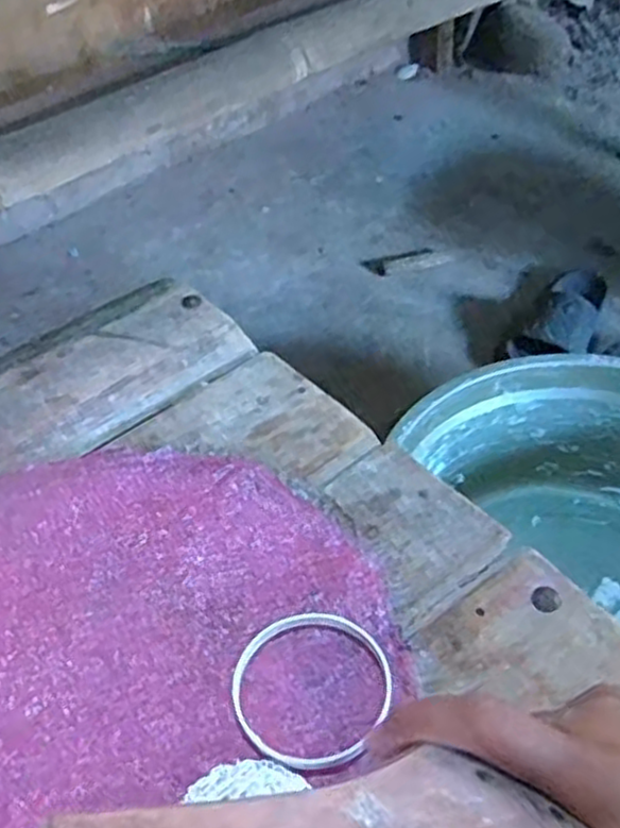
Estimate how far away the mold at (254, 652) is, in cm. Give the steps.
Opposite edges: (230, 689), (395, 689)
Real span ≈ 9.4 cm
Apparent span = 395 - 230 = 165 px
Focal length ≈ 790 px
Distance from the camera = focal length × real span / apparent span = 790 × 9.4 / 165 = 45.0 cm
